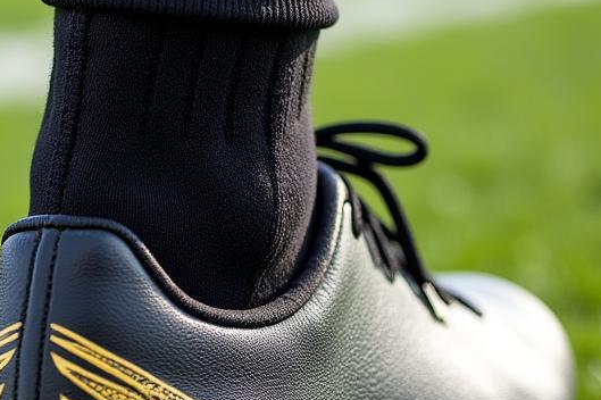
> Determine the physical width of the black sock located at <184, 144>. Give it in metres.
Approx. 0.089 m
